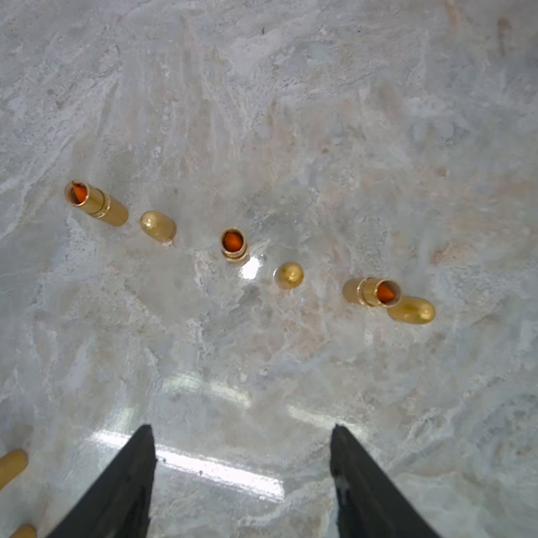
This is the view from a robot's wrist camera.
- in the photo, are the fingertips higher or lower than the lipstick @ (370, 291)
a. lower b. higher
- a.
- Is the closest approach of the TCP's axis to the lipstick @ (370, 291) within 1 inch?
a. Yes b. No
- b.
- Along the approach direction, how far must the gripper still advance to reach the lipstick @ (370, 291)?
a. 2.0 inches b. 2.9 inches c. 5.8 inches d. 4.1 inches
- d.
